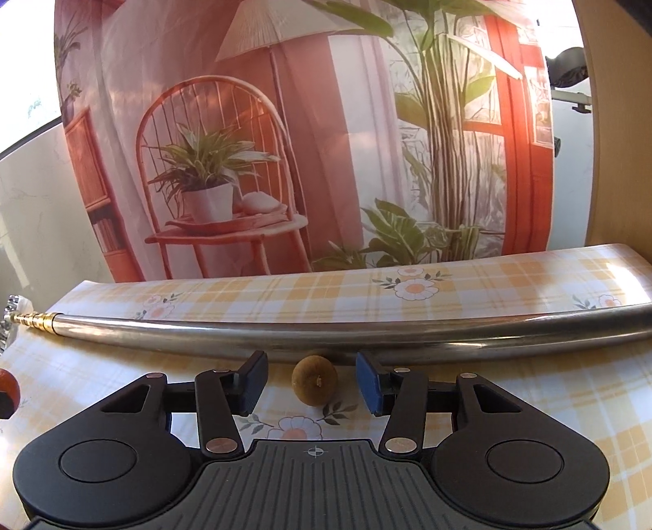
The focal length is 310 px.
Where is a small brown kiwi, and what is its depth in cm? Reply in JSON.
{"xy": [313, 374], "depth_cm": 16.4}
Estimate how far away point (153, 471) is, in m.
0.044
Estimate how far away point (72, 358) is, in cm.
25.0
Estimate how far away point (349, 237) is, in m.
0.610
